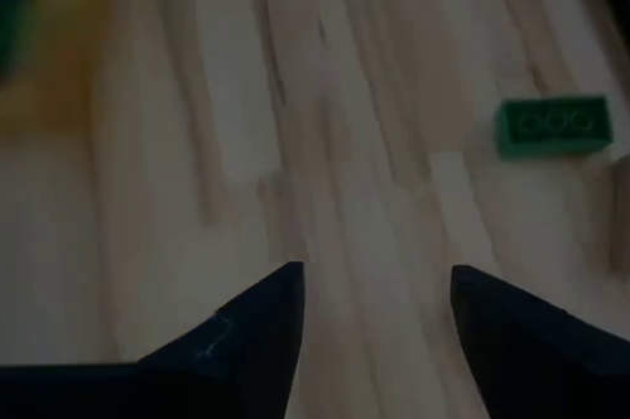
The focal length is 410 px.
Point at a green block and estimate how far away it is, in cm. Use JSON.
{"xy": [554, 123], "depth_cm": 25.9}
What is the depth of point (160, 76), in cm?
32.3
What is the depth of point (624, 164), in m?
0.262
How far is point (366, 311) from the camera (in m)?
0.262
